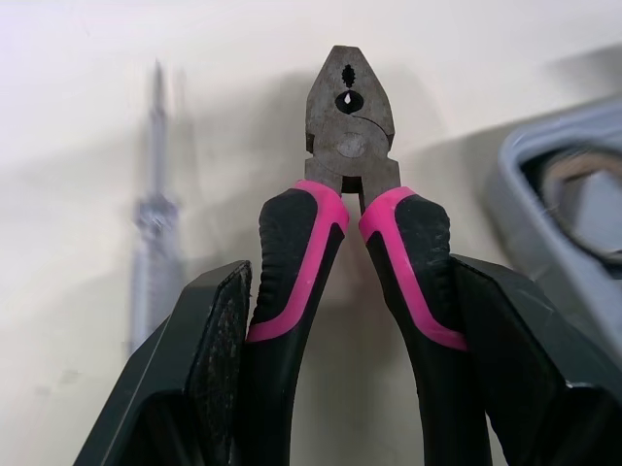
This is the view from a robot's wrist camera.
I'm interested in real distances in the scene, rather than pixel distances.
Measure the spot at (x=338, y=124) to the spot at (x=382, y=217), straight line. Tell me briefly.
Answer: Around 0.036m.
So which is further, the spot at (x=466, y=275) or the spot at (x=547, y=202)? Tell me briefly.
Answer: The spot at (x=547, y=202) is further.
what depth is the spot at (x=339, y=115) at
Tell me briefly.
Answer: Roughly 0.112m.
Of the two, the spot at (x=482, y=252) and the spot at (x=382, y=217), which is closest to the camera? Tell me briefly.
Answer: The spot at (x=382, y=217).
Depth estimate for the spot at (x=338, y=124), please. Tell me briefly.
Answer: Roughly 0.110m from the viewpoint.
Are the camera and the spot at (x=135, y=306) less than 0.05m apart?
Answer: No.
